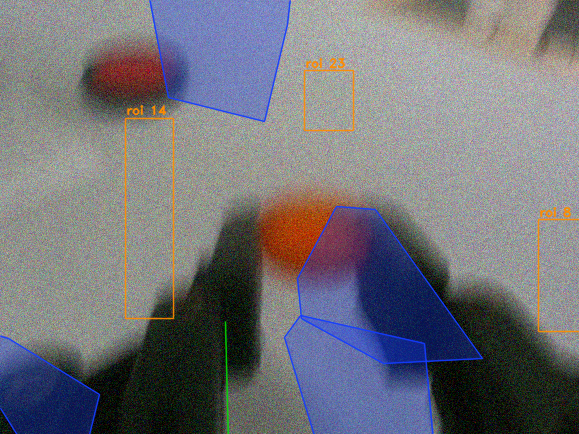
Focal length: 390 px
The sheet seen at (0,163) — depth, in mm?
203
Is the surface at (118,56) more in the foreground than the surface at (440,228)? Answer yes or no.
no
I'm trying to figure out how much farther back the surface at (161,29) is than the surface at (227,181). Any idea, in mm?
127
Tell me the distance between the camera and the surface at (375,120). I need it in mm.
261
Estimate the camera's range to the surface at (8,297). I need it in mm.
150
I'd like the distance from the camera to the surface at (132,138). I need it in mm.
227
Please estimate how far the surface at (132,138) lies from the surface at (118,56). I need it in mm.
84
